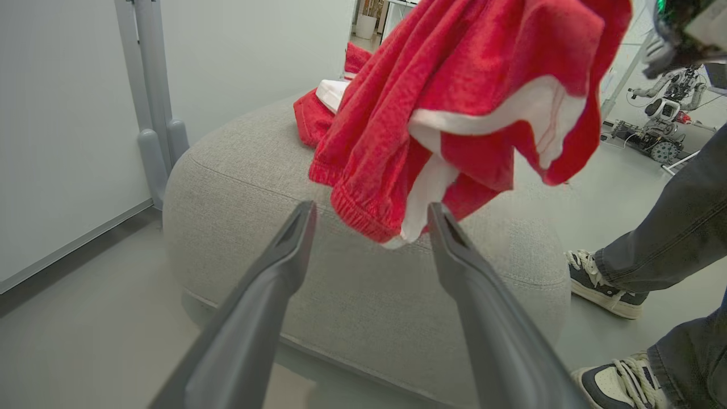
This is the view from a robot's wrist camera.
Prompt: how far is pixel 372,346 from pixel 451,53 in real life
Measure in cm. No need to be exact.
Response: 33 centimeters

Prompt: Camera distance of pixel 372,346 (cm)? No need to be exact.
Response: 34 centimeters

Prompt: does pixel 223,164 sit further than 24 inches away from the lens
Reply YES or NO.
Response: NO

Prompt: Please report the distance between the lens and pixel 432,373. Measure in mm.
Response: 337 millimeters

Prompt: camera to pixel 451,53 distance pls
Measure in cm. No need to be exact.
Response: 14 centimeters

